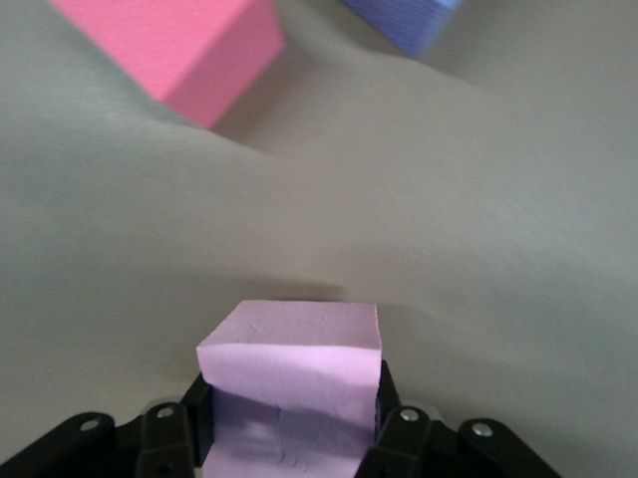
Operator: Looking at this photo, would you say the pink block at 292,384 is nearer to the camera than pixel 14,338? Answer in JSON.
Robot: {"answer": true}
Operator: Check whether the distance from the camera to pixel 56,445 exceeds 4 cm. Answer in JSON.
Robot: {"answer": true}
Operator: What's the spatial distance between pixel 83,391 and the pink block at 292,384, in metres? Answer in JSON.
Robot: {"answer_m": 0.167}
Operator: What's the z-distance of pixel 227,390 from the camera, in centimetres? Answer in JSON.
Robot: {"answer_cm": 12.6}
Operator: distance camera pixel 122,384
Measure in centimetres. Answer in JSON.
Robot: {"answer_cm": 22.1}
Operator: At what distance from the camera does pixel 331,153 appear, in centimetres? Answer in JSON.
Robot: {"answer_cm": 20.2}
